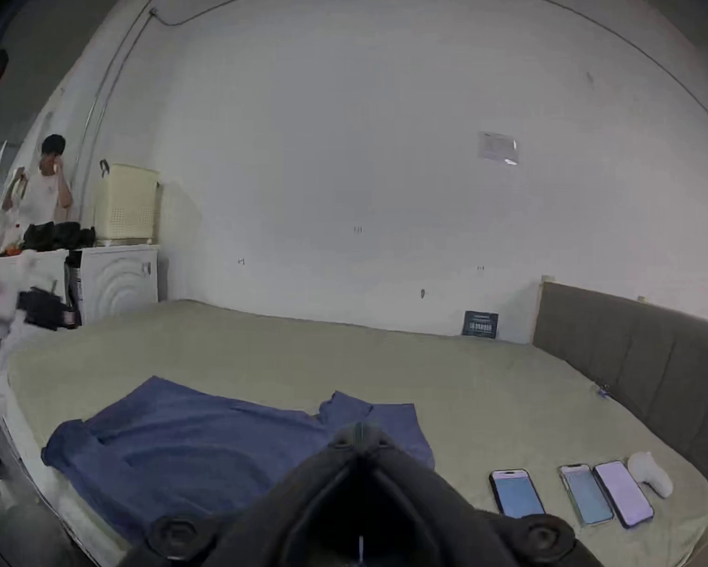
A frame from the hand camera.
In this photo, of the point at column 165, row 383 and the point at column 195, row 235, the more distant one is the point at column 195, row 235.
The segment joining the point at column 280, row 393 and the point at column 195, row 235 has a length of 130.2 cm.
Between the point at column 528, row 488 and the point at column 287, row 119, the distance is 170.5 cm.
Comparing how far the point at column 216, row 217 and the point at column 174, row 390 are from the camera, the nearer is the point at column 174, row 390.
Looking through the camera, the point at column 287, row 119 is about 126.6 cm away.
Going straight from the point at column 174, row 390 to the point at column 216, row 217 covers 116.6 cm.
